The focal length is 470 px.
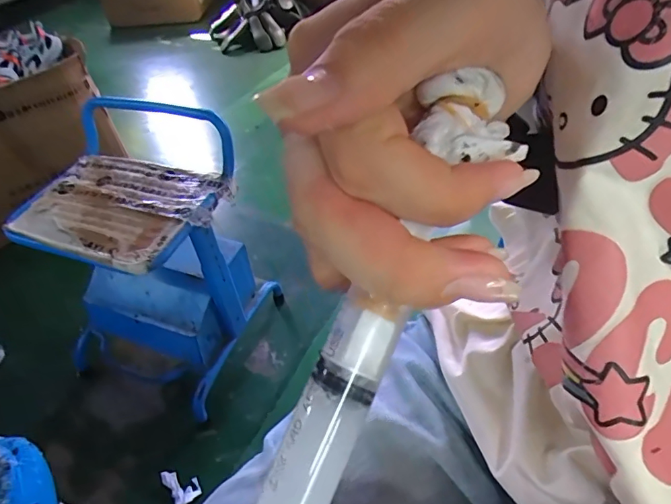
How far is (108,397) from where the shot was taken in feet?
3.491

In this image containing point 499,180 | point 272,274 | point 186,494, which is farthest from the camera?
point 272,274

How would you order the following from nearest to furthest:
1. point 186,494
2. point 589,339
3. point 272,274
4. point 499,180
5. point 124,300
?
point 499,180
point 589,339
point 186,494
point 124,300
point 272,274

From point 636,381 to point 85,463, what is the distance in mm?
1141

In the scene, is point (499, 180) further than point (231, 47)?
No

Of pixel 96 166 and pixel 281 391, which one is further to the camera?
pixel 281 391

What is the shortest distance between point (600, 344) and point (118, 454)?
3.595 ft

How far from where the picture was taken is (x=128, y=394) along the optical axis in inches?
41.54

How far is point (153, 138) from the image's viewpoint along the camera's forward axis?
191.4 cm

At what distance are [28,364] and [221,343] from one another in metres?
0.572

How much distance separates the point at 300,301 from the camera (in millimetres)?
1267

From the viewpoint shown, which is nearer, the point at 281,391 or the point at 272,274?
the point at 281,391

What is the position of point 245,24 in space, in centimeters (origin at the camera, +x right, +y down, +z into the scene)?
(-51.3, -129.7, 264.7)

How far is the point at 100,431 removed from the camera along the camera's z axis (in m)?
1.029

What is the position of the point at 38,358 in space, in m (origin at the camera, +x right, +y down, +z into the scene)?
(-0.783, 0.280, 1.195)

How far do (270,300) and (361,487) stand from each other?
0.939 meters

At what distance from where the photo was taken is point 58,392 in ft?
3.596

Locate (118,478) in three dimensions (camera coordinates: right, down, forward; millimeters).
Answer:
(-469, 488, 985)

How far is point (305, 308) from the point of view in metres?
1.250

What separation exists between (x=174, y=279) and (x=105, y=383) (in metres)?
0.327

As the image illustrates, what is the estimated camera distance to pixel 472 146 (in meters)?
0.119

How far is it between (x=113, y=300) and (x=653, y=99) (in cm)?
105.7

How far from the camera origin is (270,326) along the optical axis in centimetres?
120.0
